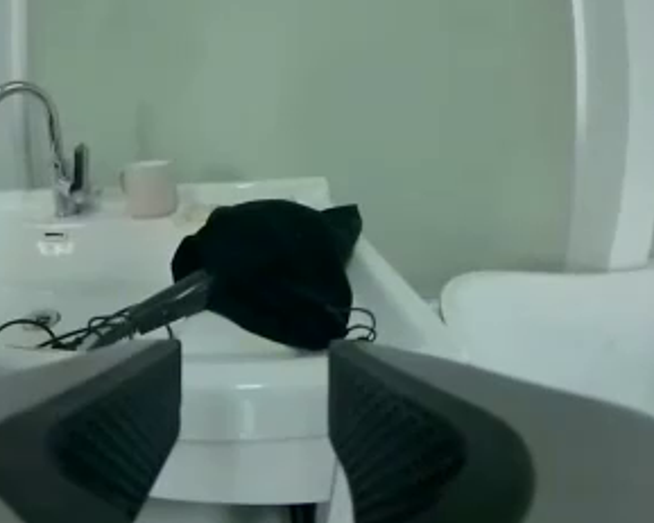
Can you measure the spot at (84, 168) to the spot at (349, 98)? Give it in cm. 58.3
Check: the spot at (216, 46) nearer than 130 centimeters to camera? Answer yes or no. yes
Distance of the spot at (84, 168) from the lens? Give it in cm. 47.5
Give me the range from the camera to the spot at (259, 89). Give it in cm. 68.0
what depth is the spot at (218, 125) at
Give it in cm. 69.4
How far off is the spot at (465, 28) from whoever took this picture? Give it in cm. 71.1
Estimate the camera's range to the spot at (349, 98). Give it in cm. 72.7
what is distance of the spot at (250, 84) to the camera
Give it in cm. 67.2
